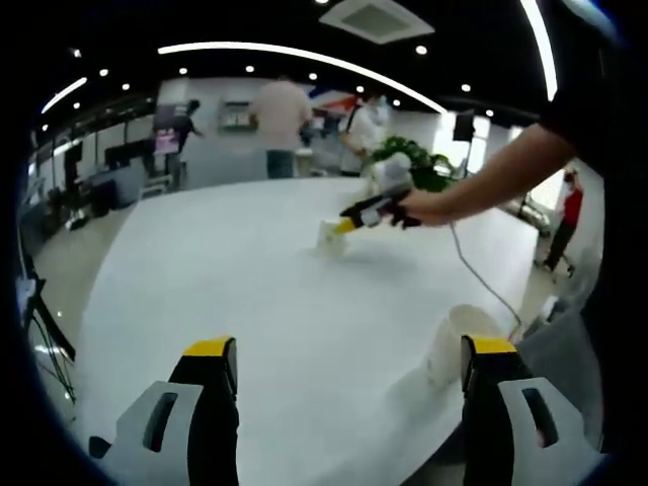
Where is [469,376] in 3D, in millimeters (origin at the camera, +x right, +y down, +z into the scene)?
(55, 57, 70)

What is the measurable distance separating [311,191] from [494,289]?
2.710ft

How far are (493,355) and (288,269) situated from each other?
0.395 m

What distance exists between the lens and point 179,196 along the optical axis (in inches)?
29.19

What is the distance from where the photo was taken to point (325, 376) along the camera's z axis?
23.6cm

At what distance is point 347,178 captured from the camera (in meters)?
1.358

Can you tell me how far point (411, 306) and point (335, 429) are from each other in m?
0.258

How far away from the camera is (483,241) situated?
29.05 inches

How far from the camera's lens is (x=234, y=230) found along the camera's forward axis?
0.538 m

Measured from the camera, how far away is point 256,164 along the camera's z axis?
1020 millimetres

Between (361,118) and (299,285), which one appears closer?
(299,285)

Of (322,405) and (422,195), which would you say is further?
(422,195)

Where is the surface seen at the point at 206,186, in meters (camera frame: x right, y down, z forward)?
(-0.687, -0.302, 0.888)

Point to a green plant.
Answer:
[413,168]

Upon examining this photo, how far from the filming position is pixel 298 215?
0.684m

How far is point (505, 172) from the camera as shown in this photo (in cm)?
24.2

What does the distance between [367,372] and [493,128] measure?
5881 millimetres

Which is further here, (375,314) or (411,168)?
(411,168)
